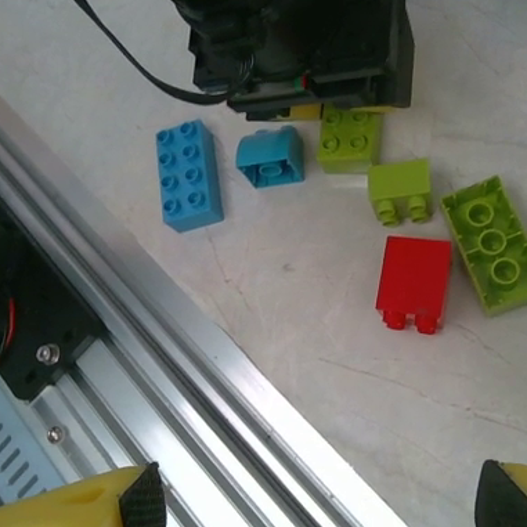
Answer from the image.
Question: If y counts upward from the bottom of the image, does min(y of the flat blue brick at column 188, row 173, y of the red brick at column 414, row 281) equal the y of the flat blue brick at column 188, row 173?
Options: yes | no
Answer: no

Question: Horizontally speaking, is the red brick at column 414, row 281 between the flat blue brick at column 188, row 173 and the left edge of the image?
Options: yes | no
Answer: no

Question: If x increases rightward in the image, is the image x of the red brick at column 414, row 281 minus the image x of the flat blue brick at column 188, row 173 positive or negative?
Options: negative | positive
Answer: positive

Question: If this image loads line by line from the bottom up, which of the red brick at column 414, row 281 or the flat blue brick at column 188, row 173 appears on screen first?
Options: the flat blue brick | the red brick
Answer: the red brick

